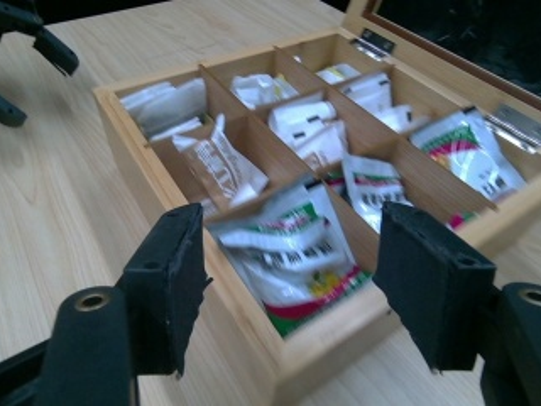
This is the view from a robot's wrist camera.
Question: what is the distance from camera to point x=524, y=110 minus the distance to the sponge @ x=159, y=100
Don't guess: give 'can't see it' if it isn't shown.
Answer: can't see it

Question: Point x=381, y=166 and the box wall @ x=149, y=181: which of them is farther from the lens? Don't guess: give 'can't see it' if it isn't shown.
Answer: point x=381, y=166

